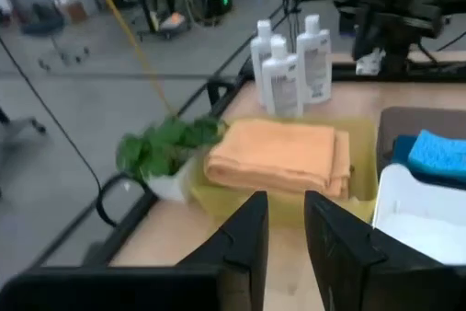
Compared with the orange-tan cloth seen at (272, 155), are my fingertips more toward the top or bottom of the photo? bottom
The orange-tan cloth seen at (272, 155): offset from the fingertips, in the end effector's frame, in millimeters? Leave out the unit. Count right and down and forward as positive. [12, 93, 282]
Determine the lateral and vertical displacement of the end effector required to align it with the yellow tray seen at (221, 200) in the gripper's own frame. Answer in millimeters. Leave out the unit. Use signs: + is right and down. [-58, 151]
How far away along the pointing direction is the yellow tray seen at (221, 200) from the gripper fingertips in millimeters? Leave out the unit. 264
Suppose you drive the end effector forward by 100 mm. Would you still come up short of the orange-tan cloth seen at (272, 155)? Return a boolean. true
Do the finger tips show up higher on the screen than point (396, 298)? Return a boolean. true
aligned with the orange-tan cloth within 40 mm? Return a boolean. false
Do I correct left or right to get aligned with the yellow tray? left
